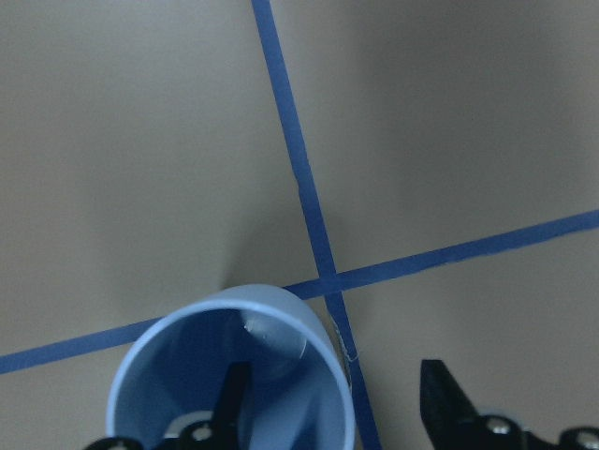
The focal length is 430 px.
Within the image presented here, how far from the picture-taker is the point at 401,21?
238mm

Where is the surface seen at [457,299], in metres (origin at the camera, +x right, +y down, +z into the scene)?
(0.086, 0.040, 0.241)

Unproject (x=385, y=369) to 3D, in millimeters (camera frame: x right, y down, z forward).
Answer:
(47, 80, 243)

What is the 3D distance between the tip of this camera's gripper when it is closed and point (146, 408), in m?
0.076

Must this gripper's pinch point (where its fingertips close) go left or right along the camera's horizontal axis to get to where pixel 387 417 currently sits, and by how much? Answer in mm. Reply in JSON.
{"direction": "right", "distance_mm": 35}

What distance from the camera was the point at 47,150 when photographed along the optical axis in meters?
0.241

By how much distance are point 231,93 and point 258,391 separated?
161 mm

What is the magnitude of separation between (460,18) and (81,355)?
0.282 metres

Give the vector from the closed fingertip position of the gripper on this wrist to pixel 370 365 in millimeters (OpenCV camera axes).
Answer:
(26, 20, 83)

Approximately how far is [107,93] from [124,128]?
0.022 m

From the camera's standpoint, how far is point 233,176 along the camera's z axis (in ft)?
0.786

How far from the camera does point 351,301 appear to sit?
0.794ft

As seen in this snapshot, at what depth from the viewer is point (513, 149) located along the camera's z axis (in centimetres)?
23.9

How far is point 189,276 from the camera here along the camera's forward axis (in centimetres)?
24.1

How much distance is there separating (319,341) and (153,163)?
0.138 meters

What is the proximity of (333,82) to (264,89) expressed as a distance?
38mm

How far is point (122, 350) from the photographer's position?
24.4cm

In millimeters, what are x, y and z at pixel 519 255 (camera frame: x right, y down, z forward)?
(121, 16, 240)

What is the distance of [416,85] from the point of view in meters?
0.239

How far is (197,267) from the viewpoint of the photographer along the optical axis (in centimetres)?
24.1

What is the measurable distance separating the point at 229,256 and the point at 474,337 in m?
0.143

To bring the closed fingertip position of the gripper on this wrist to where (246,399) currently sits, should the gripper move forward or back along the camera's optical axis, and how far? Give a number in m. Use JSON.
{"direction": "back", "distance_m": 0.026}
